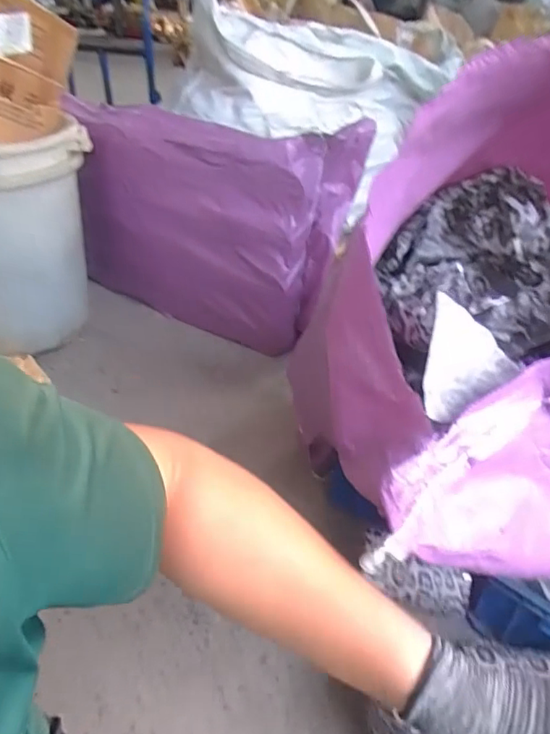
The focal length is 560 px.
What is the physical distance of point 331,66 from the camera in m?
1.431

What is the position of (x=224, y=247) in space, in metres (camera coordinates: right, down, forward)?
(-0.124, -0.292, 1.364)

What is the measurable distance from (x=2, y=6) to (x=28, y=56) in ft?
0.365

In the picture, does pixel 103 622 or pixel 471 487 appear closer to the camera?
pixel 471 487

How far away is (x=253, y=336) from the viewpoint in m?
1.453

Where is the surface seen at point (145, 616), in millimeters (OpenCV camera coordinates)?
(-211, 406, 905)

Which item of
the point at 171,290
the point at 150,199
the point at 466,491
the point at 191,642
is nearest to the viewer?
the point at 466,491

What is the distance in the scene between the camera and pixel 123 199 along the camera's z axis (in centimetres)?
135.2

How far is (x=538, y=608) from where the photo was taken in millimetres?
787

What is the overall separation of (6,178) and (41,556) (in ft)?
3.709

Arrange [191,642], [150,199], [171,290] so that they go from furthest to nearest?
[171,290], [150,199], [191,642]

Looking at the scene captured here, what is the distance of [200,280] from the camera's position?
1459 millimetres

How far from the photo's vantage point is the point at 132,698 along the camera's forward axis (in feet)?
2.658

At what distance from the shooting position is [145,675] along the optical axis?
83.6 cm

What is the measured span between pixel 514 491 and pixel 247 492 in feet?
0.815

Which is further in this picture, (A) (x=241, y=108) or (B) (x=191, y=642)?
(A) (x=241, y=108)

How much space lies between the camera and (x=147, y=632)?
0.882 m

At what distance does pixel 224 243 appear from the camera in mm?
1355

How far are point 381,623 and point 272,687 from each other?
0.541 m

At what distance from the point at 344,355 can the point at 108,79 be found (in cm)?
232.8

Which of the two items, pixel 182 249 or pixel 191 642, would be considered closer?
pixel 191 642

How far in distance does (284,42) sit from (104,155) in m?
0.507

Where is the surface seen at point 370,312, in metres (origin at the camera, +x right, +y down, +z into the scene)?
(0.081, -0.046, 0.470)
